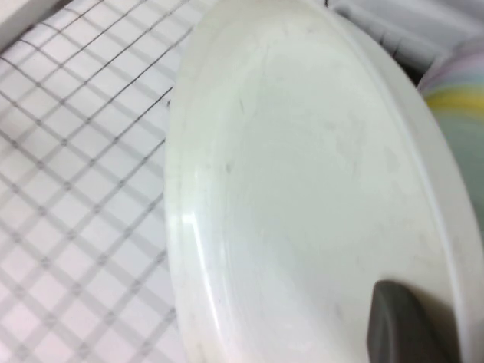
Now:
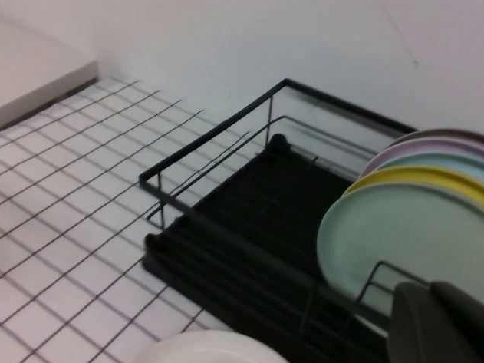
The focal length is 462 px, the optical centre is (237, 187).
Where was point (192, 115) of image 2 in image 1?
out of view
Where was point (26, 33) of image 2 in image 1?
out of view
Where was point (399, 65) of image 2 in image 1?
out of view
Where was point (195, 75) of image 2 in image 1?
out of view
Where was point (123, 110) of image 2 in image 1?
out of view
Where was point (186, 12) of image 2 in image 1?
out of view
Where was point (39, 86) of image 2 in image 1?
out of view
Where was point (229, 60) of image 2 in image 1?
out of view
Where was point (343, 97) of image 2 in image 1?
out of view
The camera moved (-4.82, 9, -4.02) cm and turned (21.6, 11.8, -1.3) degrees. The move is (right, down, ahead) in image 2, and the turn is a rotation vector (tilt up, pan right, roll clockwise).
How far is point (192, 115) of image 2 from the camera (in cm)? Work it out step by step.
In image 1: out of view, so can't triangulate
Estimated depth ≈ 81.7 cm
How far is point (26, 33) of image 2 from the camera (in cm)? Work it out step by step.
In image 1: out of view, so can't triangulate
Estimated depth ≈ 98.0 cm
